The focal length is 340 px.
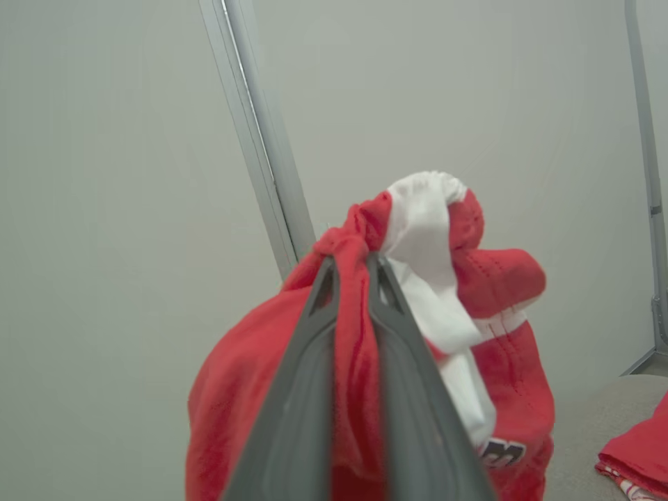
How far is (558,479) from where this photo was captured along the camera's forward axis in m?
0.400

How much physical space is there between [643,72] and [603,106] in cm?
20.6

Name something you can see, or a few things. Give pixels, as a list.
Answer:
- garment (504, 278)

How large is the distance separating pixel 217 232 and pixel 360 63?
32.2 cm

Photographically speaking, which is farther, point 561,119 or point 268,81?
point 561,119

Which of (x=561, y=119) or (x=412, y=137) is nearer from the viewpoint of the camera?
(x=412, y=137)

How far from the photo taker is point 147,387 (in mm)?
451

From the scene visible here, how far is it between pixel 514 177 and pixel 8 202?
75.6 cm

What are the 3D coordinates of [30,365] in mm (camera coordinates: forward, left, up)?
(405, 343, -131)

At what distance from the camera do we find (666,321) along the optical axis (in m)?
0.837

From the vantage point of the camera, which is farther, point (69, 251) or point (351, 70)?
point (351, 70)

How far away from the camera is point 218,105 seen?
1.478ft

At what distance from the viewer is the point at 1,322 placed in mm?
392

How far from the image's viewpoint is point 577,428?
474mm

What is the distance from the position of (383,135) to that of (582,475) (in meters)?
0.534

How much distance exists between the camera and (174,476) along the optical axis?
18.49 inches

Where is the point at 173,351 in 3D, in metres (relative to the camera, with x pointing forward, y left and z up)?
(0.459, 0.205, -0.131)

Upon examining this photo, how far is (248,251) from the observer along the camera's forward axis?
483mm
